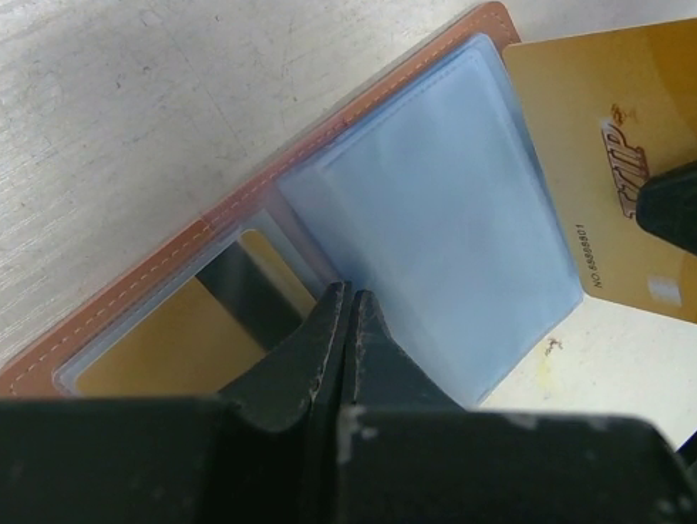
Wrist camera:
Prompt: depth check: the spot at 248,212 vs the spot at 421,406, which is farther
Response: the spot at 248,212

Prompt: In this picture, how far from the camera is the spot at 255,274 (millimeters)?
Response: roughly 140 millimeters

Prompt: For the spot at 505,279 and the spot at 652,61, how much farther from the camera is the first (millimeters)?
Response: roughly 55 millimeters

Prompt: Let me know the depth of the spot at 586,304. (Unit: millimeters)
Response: roughly 203 millimeters

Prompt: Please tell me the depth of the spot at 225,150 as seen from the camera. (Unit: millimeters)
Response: roughly 134 millimeters

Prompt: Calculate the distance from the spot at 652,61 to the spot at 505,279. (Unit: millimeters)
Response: roughly 74 millimeters

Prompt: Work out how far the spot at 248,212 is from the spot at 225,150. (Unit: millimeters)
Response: roughly 16 millimeters

